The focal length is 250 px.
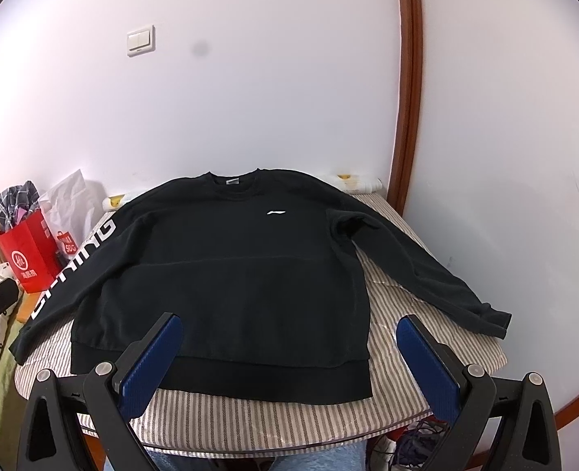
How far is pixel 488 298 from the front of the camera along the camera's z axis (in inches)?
18.24

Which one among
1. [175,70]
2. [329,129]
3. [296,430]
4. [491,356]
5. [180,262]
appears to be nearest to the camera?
[296,430]

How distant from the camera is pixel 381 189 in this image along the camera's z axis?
85.0 cm

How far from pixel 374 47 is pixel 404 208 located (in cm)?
57.0

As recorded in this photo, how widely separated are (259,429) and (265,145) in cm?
71.0

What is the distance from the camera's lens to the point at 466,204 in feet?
1.761

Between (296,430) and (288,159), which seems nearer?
(296,430)

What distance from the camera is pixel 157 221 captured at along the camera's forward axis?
1.967ft

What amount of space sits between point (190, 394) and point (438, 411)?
313mm

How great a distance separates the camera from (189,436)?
0.217m

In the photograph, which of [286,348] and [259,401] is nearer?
[259,401]

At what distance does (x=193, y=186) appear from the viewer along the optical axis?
0.686m

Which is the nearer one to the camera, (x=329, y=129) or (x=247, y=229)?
(x=247, y=229)

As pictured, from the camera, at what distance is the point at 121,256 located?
442mm

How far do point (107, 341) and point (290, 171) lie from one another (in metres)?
0.620

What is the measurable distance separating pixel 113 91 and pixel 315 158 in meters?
0.694

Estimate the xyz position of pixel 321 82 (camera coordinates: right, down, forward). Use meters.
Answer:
(0.095, -0.455, 0.652)

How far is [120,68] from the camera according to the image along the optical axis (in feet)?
1.673

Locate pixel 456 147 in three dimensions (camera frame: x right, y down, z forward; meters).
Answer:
(0.446, -0.235, 0.538)

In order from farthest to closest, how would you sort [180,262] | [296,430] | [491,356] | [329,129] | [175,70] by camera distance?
[329,129]
[175,70]
[180,262]
[491,356]
[296,430]

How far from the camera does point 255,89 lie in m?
0.640

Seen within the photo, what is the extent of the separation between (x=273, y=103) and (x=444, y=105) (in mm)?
501

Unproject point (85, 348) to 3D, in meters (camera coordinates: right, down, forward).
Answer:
(-0.325, 0.178, 0.273)
